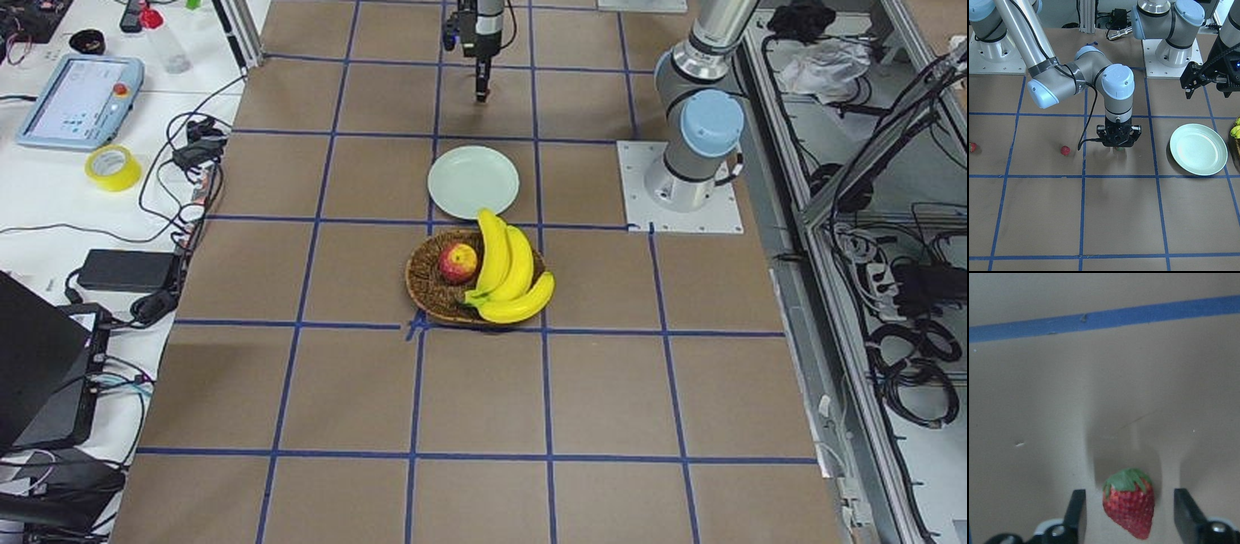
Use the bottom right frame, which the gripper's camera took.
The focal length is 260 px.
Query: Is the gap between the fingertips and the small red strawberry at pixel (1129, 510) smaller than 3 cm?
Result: Yep
